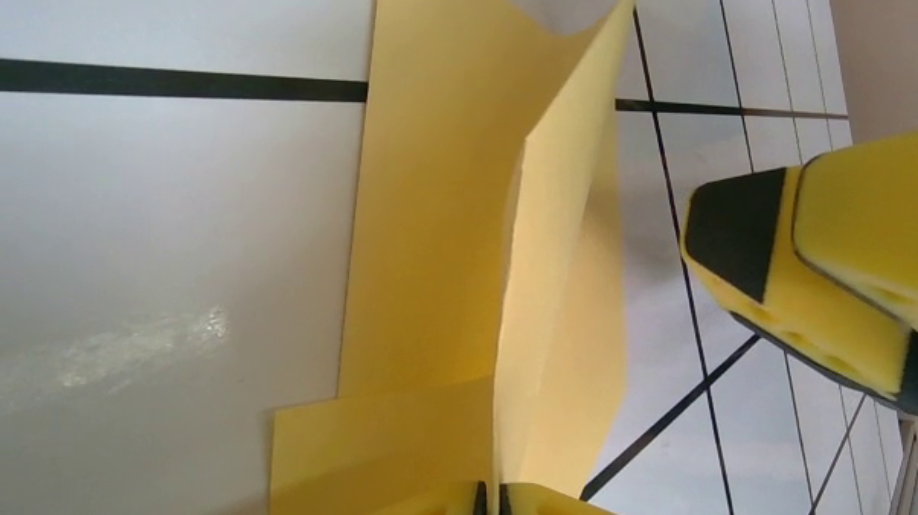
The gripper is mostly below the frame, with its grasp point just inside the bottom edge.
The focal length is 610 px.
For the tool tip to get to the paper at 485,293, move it 0.2 centimeters left, 1.3 centimeters up and 4.9 centimeters forward.
